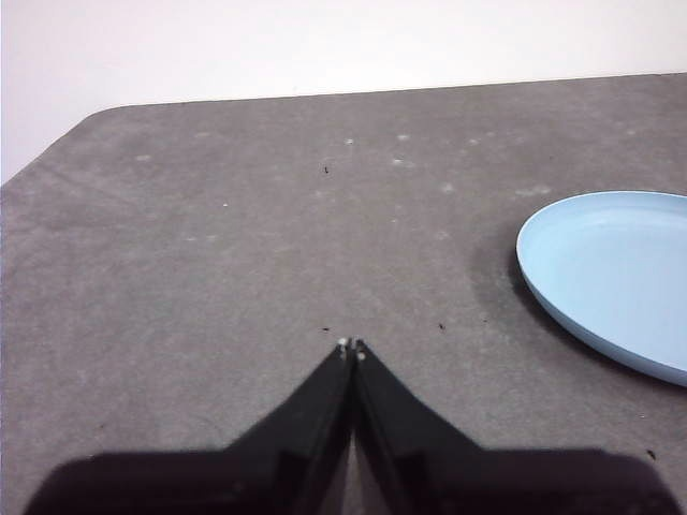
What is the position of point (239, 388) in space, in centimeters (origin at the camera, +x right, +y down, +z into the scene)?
(-6.2, 7.3, 27.1)

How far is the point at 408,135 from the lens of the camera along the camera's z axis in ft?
1.90

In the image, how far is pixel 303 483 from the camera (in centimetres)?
7.0

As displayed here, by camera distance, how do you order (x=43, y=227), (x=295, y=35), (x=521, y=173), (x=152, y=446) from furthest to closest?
(x=295, y=35), (x=521, y=173), (x=43, y=227), (x=152, y=446)

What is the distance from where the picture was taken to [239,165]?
52.6cm

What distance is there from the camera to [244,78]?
0.71 metres

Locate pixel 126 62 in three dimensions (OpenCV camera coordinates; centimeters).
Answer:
(-31.9, -27.7, 69.3)

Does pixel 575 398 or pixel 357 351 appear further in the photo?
pixel 575 398

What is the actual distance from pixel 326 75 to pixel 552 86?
329mm

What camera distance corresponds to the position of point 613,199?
0.39 m

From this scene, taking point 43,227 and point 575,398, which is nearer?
point 575,398

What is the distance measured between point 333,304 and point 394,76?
501 mm

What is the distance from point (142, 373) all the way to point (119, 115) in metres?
0.52

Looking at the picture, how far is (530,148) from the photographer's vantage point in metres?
0.53

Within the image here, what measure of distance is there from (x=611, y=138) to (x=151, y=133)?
0.55 meters

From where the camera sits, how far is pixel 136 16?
662 millimetres

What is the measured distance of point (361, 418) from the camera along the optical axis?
10.4 cm
